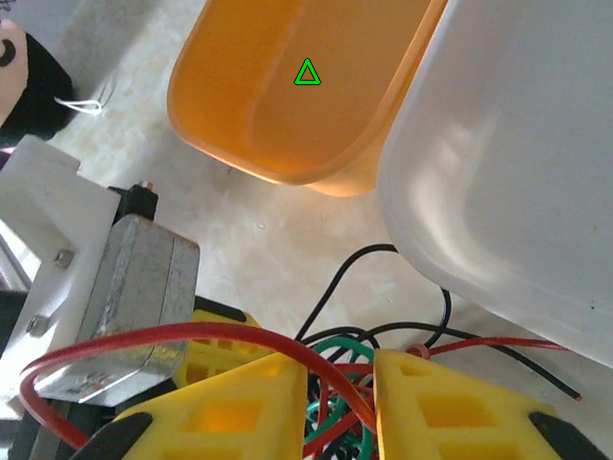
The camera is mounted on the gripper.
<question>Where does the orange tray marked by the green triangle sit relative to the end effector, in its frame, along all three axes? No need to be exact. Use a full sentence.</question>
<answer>The arm brings its fingertips to the orange tray marked by the green triangle by translating the gripper 22 mm left, 34 mm up and 245 mm forward.</answer>
